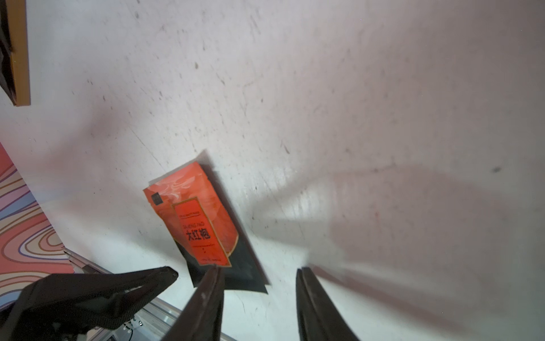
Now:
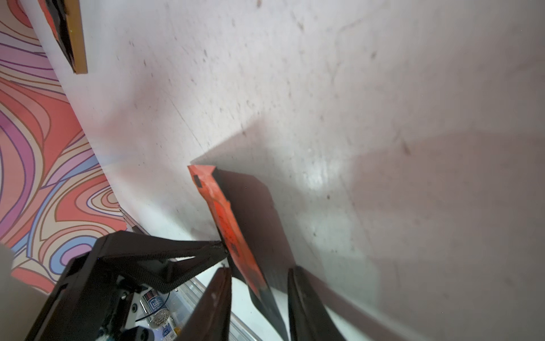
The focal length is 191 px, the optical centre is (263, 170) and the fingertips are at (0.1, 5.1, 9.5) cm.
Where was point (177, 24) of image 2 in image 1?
[136, 71]
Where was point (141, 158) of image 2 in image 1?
[97, 186]
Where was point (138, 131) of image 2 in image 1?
[94, 159]
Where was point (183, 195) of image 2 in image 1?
[144, 215]
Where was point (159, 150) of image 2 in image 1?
[118, 174]
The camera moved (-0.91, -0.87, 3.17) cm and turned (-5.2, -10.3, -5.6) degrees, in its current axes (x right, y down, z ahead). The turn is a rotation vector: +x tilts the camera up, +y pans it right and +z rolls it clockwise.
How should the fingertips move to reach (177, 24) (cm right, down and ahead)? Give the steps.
Match in image 1: (136, 71)
Lens distortion: small
Without the rotation = (136, 71) rotated by (5.2, 10.3, 5.6) degrees = (186, 48)
Parallax in y = 48 - 24 = 24 px
Pixels from centre = 48 - 170 = -122 px
Depth = (focal length × move down - pixels from centre × move ahead) / parallax = (191 × (-0.87) - (-122) × 3.17) / 24 = (-166.17 - (-386.74)) / 24 = 220.57 / 24 = 9.2 cm
Right of the camera ≈ -4.2 cm
Down from the camera ≈ -6.6 cm
From the fingertips = (right, down, depth) - fingertips = (-4.2, -6.6, 9.2) - (0.1, 5.1, 9.5) = (-4.3, -11.7, -0.3) cm
Is that point where the fingertips would close? no
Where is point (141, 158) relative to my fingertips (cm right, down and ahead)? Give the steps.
Match in image 1: (97, 186)
Lens distortion: small
Without the rotation = (97, 186) rotated by (5.2, 10.3, 5.6) degrees = (150, 155)
Parallax in x = 150 - 141 = 9 px, too small to triangulate
Depth ≈ 22.3 cm
Right of the camera ≈ -14.2 cm
Down from the camera ≈ -1.2 cm
From the fingertips = (right, down, depth) - fingertips = (-14.2, -1.2, 22.3) - (0.1, 5.1, 9.5) = (-14.3, -6.3, 12.8) cm
Is that point where the fingertips would close? no
